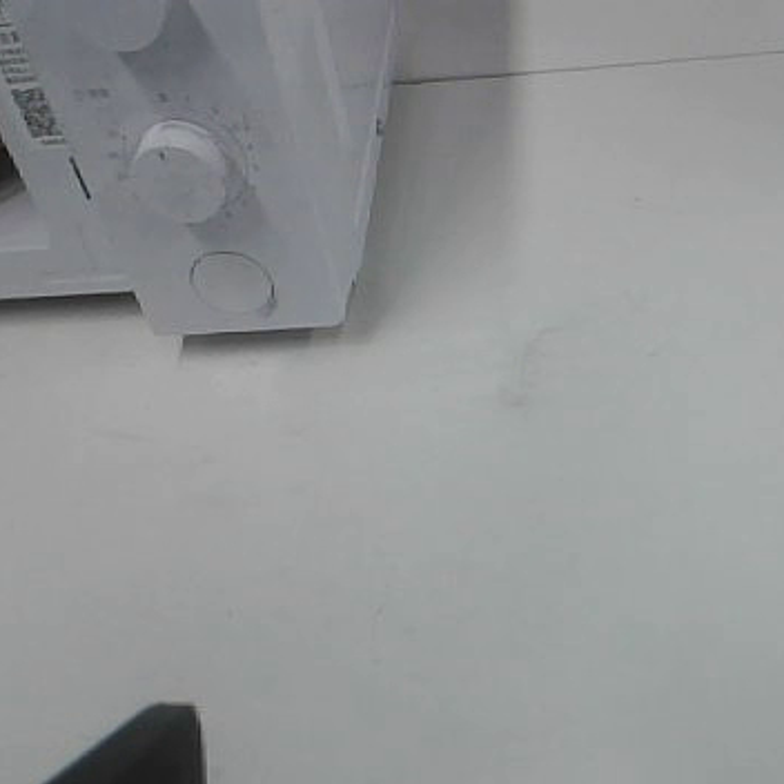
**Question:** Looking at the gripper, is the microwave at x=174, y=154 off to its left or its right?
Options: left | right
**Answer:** left

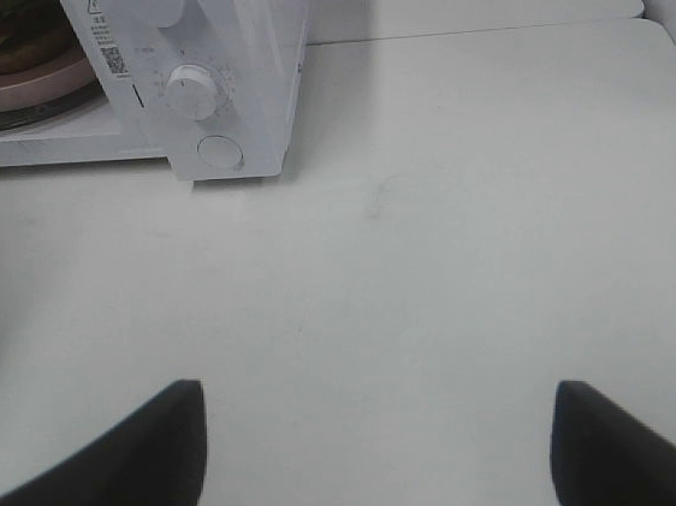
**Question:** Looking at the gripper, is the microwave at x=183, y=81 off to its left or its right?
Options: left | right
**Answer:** left

